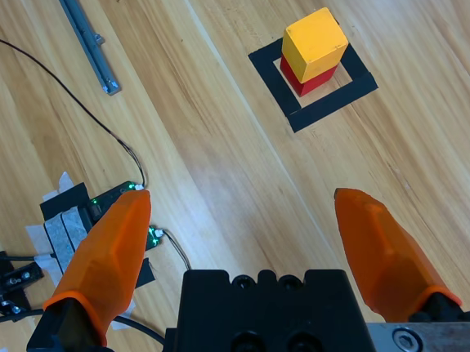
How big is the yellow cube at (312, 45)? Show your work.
Actual size ≈ 5.4 cm
Endpoints: (286, 60), (341, 29)
Size in the image = √((341 − 286)² + (60 − 29)²) = 63 px
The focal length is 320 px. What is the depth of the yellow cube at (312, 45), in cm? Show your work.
Distance from the camera = focal length × actual size ÷ size in the image = 320 × 5.4 ÷ 63 = 27.4 cm
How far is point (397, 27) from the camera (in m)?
0.345
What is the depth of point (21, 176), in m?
0.358
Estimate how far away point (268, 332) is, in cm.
6.8
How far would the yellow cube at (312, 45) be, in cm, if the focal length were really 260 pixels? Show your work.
Distance from the camera = focal length × actual size ÷ size in the image = 260 × 5.4 ÷ 63 = 22.3 cm
